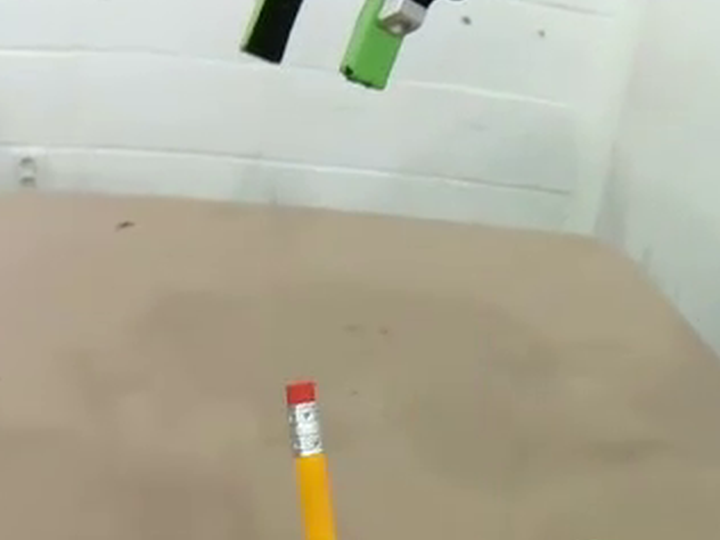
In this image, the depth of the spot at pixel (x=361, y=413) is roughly 457 mm.
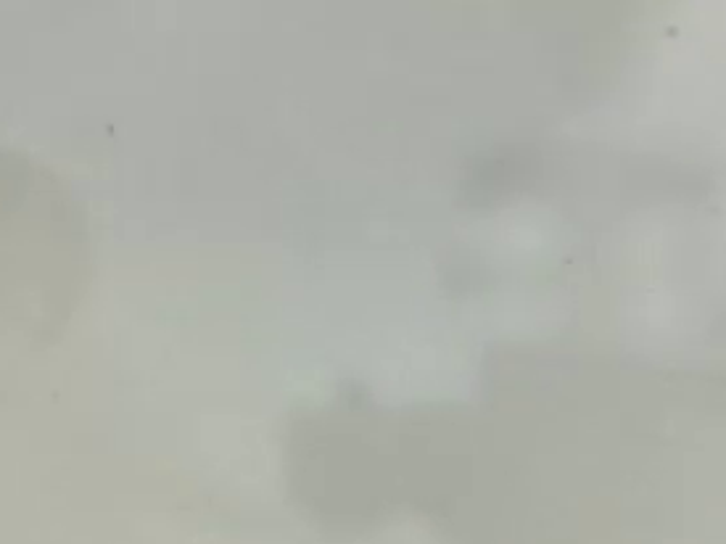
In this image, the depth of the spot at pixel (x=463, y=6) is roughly 322 mm.
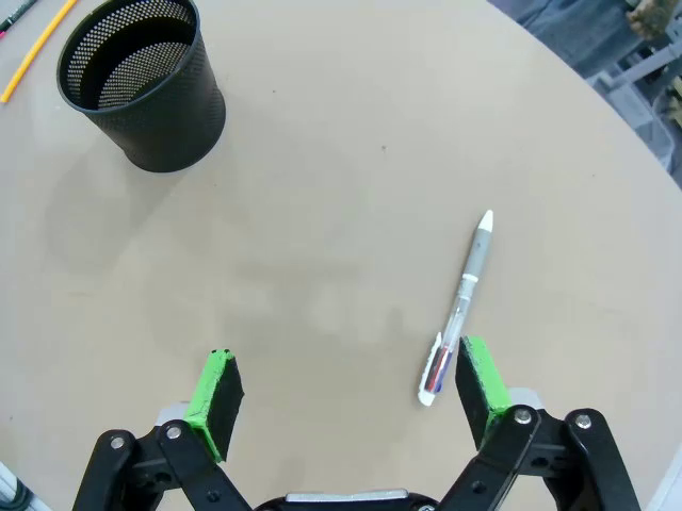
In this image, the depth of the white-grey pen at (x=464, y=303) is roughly 259 mm.
